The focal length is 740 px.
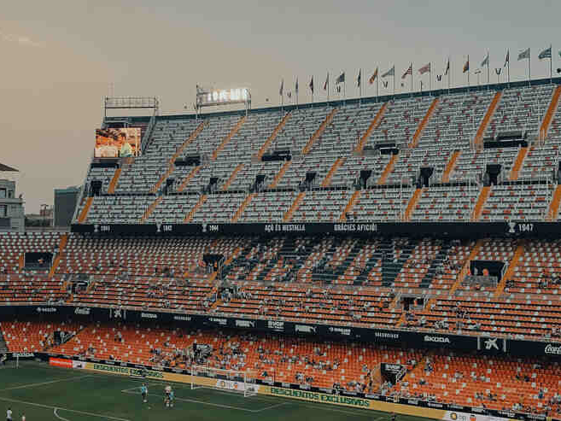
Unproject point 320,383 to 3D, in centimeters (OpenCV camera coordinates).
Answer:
(330, 1427, 6120)

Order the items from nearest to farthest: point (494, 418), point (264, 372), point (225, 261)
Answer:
point (494, 418) → point (264, 372) → point (225, 261)

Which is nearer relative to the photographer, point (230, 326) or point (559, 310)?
point (559, 310)

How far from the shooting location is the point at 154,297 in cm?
7564

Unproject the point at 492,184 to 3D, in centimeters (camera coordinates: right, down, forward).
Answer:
(2060, -249, 7265)

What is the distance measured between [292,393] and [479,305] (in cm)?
1680

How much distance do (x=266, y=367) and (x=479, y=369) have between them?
18.2m

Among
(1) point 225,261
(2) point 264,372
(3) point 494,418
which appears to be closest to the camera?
(3) point 494,418

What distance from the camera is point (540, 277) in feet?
200

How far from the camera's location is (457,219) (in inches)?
2727

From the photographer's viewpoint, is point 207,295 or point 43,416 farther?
point 207,295

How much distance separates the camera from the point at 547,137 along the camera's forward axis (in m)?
77.1

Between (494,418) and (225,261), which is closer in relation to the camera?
(494,418)

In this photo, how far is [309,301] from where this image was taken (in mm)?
67937

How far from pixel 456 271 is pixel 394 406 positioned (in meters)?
14.8

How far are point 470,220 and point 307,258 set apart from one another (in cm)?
1641

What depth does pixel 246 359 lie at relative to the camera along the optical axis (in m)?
66.9

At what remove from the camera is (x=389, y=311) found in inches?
2494

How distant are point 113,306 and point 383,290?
27454 millimetres

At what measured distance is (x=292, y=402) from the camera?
5962 cm

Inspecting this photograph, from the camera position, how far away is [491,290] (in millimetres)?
61560

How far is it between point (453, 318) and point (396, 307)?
18.5 feet

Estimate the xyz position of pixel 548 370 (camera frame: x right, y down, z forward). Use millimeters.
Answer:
(19610, 11683, 54695)
